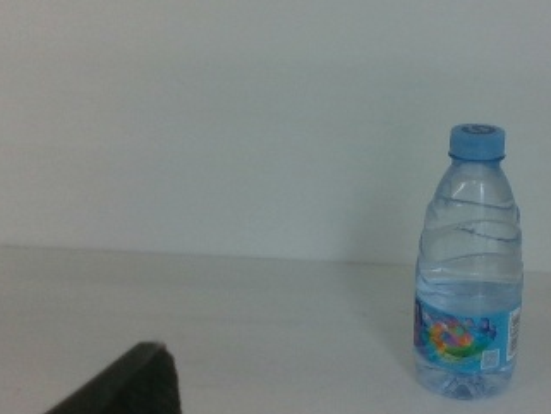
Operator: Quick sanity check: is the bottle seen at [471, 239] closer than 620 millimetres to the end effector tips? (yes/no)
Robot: Yes.
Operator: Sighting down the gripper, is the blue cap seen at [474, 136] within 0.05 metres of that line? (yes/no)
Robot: No.
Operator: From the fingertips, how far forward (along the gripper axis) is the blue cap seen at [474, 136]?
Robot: Measured along the approach axis, the fingertips are short of the blue cap seen at [474, 136] by 32.1 centimetres.
